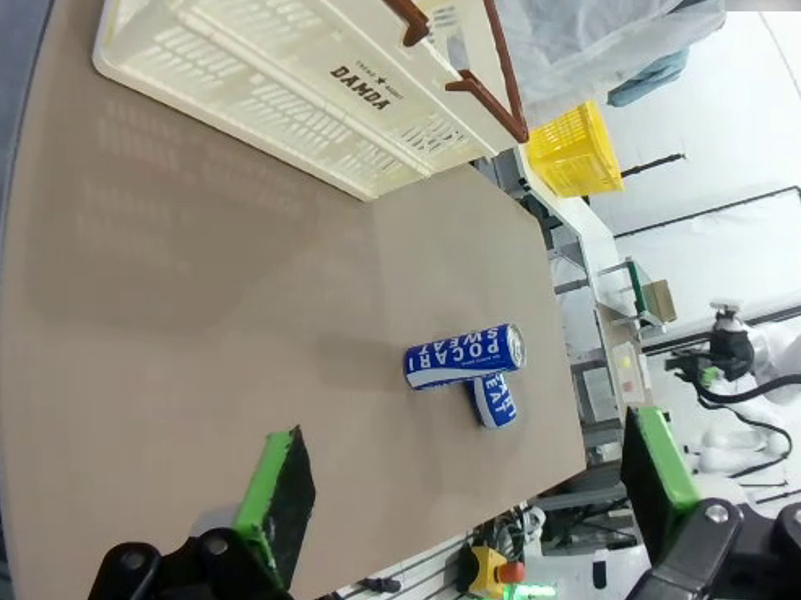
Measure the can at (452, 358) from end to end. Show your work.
Real size ≈ 13.7 cm
Edges: (404, 369), (522, 344)
Size in the image = √((522 − 404)² + (369 − 344)²) = 121 px
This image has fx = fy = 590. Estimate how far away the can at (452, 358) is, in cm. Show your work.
Distance from the camera = focal length × real size / size in the image = 590 × 13.7 / 121 = 66.8 cm
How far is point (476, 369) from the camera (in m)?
0.627
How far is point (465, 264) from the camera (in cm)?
91.0
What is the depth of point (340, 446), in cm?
52.6
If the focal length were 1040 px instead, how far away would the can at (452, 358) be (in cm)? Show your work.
Distance from the camera = focal length × real size / size in the image = 1040 × 13.7 / 121 = 117.8 cm
